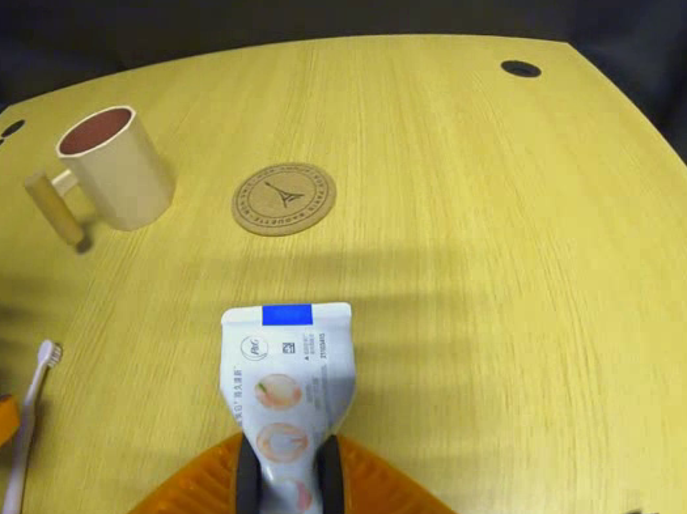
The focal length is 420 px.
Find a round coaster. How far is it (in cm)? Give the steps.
Pixel: (287, 198)
Opposite edges: (233, 199), (334, 199)
Span in pixels = 334 − 233 = 101 px
Physical span ≈ 8.8 cm
Depth = focal length × physical span ÷ span in pixels = 420 × 8.8 ÷ 101 = 36.6 cm
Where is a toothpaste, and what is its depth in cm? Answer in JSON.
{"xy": [287, 342], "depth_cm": 13.5}
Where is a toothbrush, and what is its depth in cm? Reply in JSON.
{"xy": [49, 348], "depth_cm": 27.8}
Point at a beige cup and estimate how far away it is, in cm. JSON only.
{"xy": [106, 152], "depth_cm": 30.5}
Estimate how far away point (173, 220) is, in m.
0.37
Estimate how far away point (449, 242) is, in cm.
28.6
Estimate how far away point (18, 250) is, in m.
0.39
